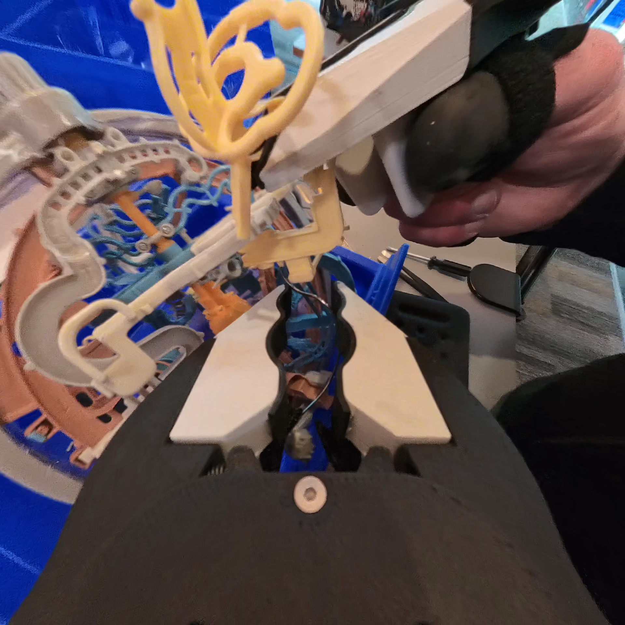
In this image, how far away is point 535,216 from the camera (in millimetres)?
151

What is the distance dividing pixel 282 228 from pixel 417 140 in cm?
6.3

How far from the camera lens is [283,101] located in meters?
0.067

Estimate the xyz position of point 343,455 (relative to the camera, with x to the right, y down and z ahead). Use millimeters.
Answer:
(23, 105, 192)

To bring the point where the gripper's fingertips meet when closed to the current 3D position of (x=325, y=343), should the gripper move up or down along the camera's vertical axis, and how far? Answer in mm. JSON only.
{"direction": "down", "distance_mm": 33}

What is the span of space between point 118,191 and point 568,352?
2.057 metres

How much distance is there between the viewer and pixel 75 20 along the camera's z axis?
33.7cm

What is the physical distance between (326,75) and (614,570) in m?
0.251

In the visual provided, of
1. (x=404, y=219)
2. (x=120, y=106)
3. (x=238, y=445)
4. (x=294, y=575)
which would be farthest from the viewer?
(x=120, y=106)

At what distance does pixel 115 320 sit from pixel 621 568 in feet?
0.838

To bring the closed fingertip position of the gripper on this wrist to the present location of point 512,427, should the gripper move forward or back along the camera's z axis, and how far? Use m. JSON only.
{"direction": "forward", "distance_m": 0.089}

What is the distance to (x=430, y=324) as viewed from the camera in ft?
0.911

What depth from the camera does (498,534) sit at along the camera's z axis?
0.145 feet

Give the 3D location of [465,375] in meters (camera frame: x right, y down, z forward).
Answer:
(0.149, 0.061, 0.256)

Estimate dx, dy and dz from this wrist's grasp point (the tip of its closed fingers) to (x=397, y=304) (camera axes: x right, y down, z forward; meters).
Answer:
(0.093, 0.007, 0.135)

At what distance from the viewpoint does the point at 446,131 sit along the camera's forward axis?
0.074m

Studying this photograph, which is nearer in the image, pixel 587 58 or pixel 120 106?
pixel 587 58

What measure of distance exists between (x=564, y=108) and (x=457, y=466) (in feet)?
0.428

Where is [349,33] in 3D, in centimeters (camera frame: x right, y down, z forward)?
(17.1, -130.2, 122.3)

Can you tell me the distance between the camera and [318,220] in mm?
90

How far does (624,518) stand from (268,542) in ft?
0.694

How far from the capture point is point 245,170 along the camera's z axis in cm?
6.8

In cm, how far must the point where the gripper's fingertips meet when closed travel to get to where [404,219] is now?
6.8

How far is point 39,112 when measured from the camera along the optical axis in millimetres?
83

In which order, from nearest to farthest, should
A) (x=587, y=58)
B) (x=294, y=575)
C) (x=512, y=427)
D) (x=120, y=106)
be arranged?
(x=294, y=575)
(x=587, y=58)
(x=512, y=427)
(x=120, y=106)

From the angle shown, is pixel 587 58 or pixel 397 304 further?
pixel 397 304

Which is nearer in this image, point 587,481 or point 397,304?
point 587,481
